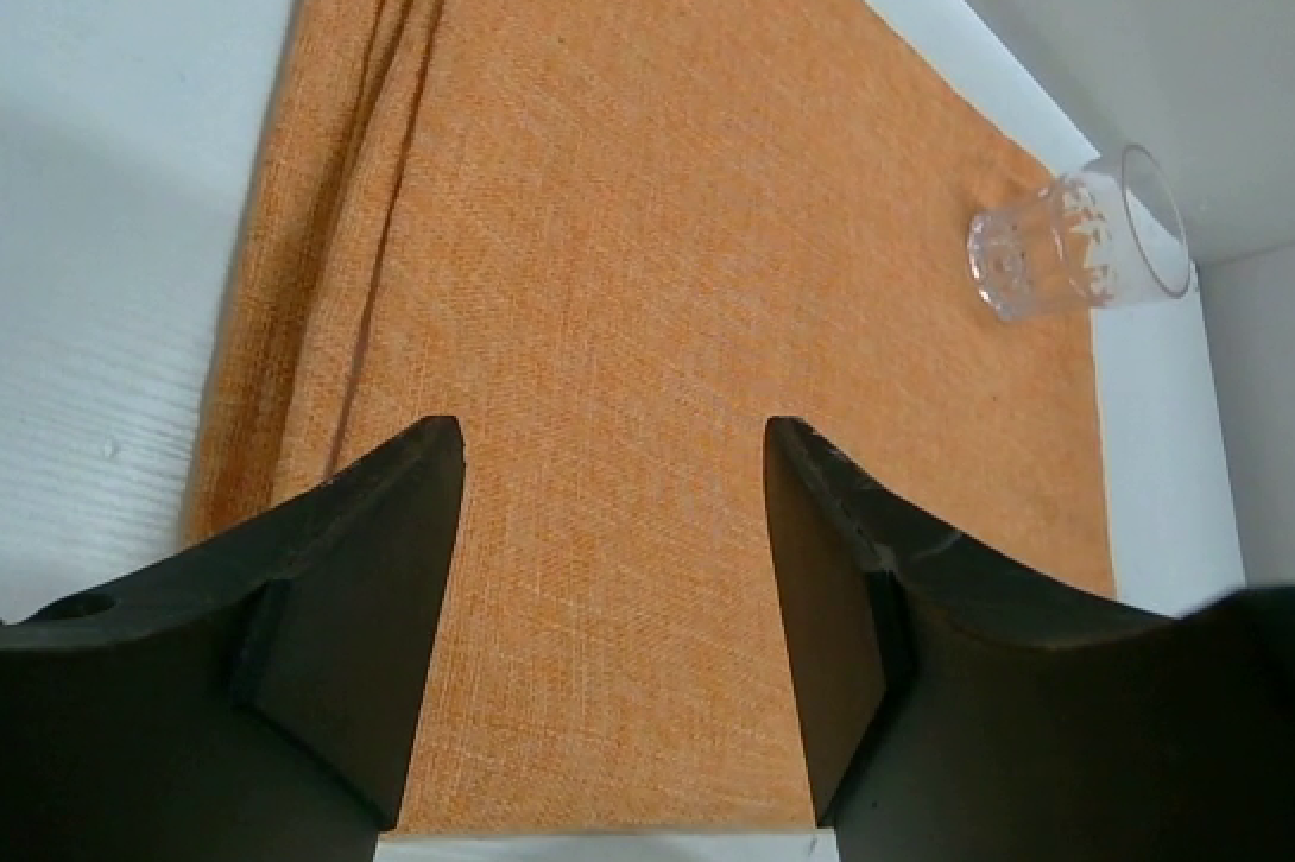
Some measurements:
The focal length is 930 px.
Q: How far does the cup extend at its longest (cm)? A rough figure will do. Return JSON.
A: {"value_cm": 11}
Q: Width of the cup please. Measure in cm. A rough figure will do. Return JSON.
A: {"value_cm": 7}
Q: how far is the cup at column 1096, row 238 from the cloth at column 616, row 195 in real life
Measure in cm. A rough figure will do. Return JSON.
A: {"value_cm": 28}
